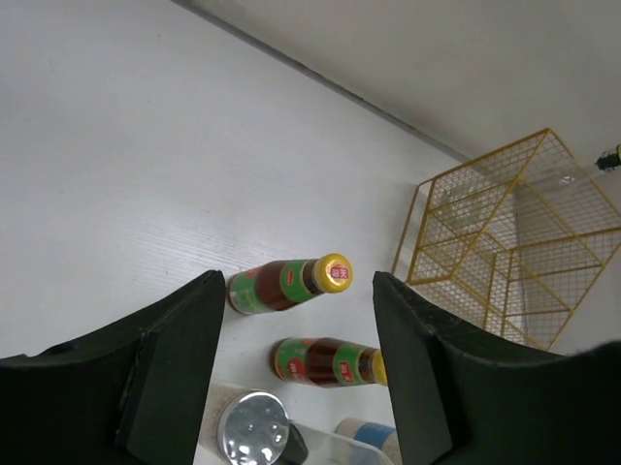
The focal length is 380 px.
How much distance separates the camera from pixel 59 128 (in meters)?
0.392

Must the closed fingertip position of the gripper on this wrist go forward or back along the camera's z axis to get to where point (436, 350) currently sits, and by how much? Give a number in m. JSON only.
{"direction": "back", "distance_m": 0.074}

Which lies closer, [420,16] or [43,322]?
[43,322]

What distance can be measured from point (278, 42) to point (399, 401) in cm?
58.8

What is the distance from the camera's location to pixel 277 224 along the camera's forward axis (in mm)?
514

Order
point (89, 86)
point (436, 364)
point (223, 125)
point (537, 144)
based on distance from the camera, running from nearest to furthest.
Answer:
point (436, 364) → point (89, 86) → point (223, 125) → point (537, 144)

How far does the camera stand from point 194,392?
110mm

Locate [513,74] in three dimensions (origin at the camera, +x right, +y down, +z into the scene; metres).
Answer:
(0.322, -0.263, 0.603)

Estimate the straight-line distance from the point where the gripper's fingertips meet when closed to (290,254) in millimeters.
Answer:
366

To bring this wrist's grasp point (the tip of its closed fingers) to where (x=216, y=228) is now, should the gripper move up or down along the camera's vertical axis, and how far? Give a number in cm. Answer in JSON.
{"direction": "up", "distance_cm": 2.8}

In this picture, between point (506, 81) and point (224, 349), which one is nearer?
point (224, 349)

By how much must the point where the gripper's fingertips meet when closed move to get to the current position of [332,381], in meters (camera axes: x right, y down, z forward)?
(0.025, 0.125, 0.224)

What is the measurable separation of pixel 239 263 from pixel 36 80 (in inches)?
11.35

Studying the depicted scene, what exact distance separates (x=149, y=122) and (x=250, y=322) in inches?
10.52

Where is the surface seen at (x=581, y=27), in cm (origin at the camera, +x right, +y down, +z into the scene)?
(36.7, -28.8, 51.4)

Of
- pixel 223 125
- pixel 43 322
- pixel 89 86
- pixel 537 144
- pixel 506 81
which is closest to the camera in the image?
pixel 43 322

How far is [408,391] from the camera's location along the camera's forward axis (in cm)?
9.6

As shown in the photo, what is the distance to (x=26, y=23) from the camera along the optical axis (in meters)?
0.397

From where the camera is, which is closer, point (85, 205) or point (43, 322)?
point (43, 322)

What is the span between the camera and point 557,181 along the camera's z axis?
0.533 metres

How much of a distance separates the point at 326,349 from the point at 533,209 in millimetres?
711

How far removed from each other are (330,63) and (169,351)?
607 millimetres

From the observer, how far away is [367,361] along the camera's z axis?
0.335 metres

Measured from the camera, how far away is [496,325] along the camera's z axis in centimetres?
73.6

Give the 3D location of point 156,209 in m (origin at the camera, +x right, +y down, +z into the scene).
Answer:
(-0.178, -0.032, 0.429)

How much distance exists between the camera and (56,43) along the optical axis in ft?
1.341

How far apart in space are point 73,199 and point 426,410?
0.413m
